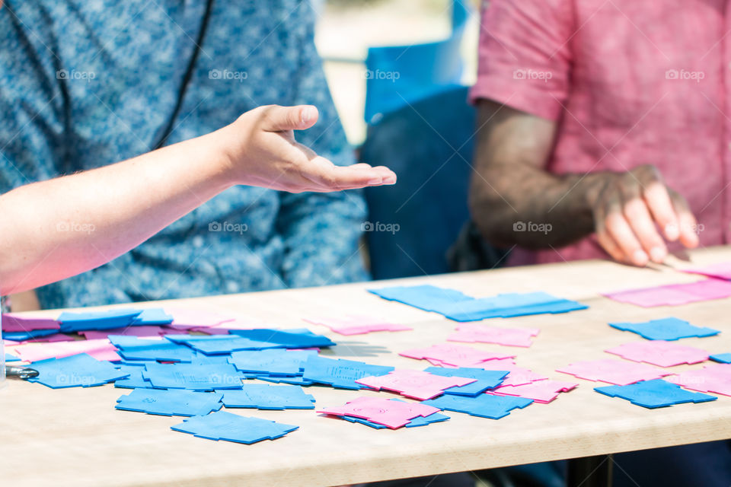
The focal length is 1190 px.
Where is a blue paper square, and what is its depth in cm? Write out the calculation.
Position in the image: (233, 428)
Endpoints: (172, 426), (297, 428)
Apparent span = √((297 - 172)² + (428 - 426)²) = 125 px
True span ≈ 10.4 cm
Distance = focal length · true span / apparent span = 1190 · 10.4 / 125 = 99.0 cm
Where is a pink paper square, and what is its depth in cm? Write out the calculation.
Position in the image: (415, 383)
Endpoints: (355, 381), (474, 381)
Apparent span = 474 - 355 = 119 px
True span ≈ 10.8 cm
Distance = focal length · true span / apparent span = 1190 · 10.8 / 119 = 108.0 cm
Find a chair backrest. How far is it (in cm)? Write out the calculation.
Position in the image: (419, 184)
Endpoints: (400, 275), (439, 93)
Apparent span = √((439 - 400)² + (275 - 93)²) = 186 px
True span ≈ 29.2 cm
Distance = focal length · true span / apparent span = 1190 · 29.2 / 186 = 186.8 cm
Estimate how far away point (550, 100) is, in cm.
178.8
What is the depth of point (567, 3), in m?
1.768
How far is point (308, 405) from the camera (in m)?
1.038
